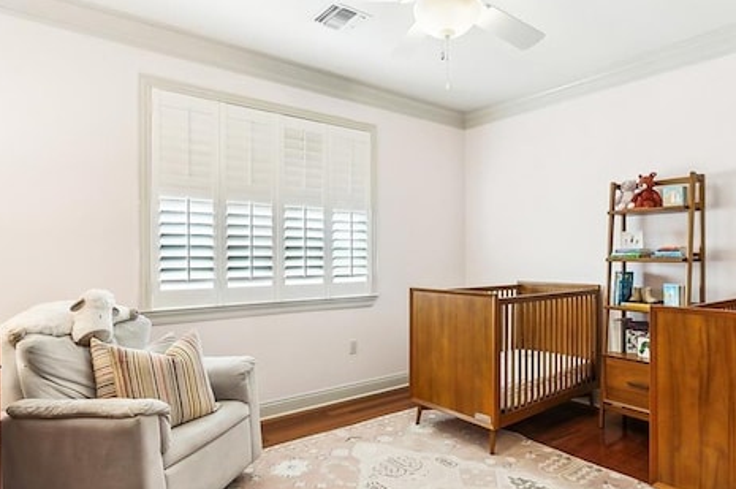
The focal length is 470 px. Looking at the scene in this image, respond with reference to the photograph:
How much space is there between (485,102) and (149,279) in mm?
3069

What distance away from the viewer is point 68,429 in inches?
70.9

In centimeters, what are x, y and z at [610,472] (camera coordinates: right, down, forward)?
(132, 124, 237)

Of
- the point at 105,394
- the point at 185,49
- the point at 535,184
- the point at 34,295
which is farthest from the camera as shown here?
the point at 535,184

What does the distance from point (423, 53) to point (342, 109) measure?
0.85 m

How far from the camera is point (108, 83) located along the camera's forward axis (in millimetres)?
2894

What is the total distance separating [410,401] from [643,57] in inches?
115

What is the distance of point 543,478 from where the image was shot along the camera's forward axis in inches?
91.3

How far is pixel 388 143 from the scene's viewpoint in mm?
4067

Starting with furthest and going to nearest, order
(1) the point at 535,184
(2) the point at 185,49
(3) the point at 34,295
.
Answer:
(1) the point at 535,184, (2) the point at 185,49, (3) the point at 34,295

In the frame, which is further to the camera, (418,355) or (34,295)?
(418,355)

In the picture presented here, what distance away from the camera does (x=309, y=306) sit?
3574 millimetres

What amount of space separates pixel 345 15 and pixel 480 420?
249 centimetres

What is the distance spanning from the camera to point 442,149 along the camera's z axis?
4420 millimetres

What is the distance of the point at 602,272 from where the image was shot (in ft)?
11.2

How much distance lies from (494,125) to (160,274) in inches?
120

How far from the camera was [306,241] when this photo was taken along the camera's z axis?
356 cm

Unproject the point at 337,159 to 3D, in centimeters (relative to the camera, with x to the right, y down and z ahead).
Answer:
(-22, -67, 376)

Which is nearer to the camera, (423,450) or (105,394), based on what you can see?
(105,394)

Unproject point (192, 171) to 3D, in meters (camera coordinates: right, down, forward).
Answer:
(-1.11, -0.46, 3.13)

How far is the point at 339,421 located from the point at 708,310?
2.38 meters

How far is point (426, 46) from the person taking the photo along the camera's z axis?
312cm
